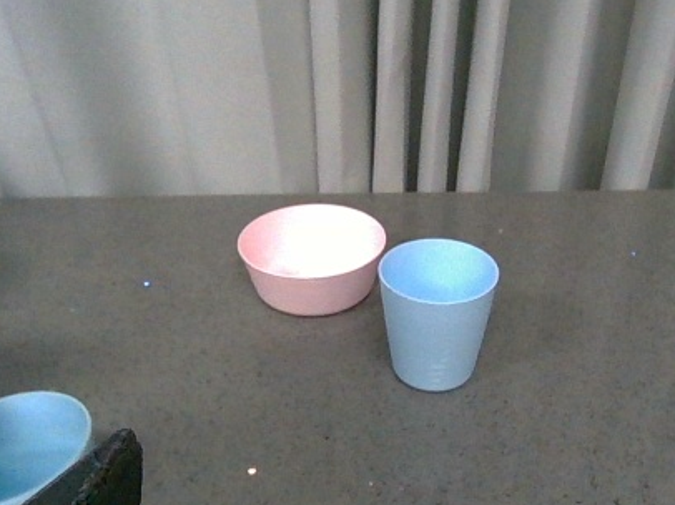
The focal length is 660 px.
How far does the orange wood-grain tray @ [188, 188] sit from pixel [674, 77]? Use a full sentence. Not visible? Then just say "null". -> null
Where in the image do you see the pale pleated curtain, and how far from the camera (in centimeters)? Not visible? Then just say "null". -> [408, 40], 63 cm
